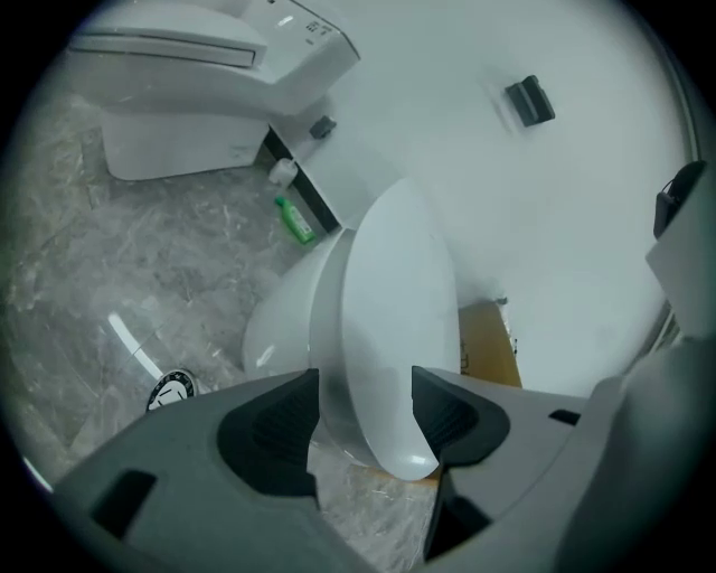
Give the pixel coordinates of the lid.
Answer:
(393,336)

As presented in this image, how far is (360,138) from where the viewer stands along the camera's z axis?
55.7cm

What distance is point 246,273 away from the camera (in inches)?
18.84

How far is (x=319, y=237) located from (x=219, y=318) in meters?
0.563

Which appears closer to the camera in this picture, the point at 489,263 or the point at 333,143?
the point at 333,143

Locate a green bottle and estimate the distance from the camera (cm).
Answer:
(297,222), 66.3 cm

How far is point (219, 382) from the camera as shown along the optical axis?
0.326 metres

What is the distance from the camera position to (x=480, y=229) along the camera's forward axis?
2.050ft

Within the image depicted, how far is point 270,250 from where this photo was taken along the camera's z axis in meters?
0.569

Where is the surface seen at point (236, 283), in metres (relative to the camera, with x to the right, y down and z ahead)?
(-0.388, -0.012, 0.445)

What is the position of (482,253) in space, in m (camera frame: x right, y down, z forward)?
(0.545, -0.158, 0.678)

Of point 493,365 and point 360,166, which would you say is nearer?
point 493,365

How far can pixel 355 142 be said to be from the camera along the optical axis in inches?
22.56

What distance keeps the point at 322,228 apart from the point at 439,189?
580mm

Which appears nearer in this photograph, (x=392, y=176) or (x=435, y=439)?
(x=435, y=439)

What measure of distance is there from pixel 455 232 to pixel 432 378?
75.3cm

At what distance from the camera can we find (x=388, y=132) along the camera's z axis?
1.700ft

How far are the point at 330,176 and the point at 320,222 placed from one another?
0.237 meters

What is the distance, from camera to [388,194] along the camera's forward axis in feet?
0.900
